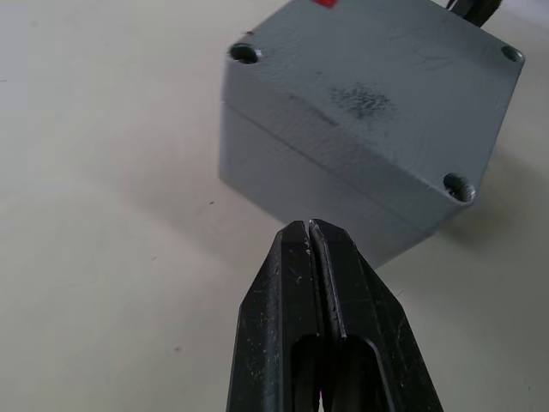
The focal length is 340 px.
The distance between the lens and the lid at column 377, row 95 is 0.09 m.
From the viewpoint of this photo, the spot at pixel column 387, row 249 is 0.11 m away.
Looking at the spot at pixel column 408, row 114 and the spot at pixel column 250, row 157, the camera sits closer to the spot at pixel column 408, row 114.
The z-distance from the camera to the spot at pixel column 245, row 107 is 0.10 m.
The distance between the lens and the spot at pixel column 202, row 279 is 0.12 m.
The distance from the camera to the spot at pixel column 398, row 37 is 0.11 m.
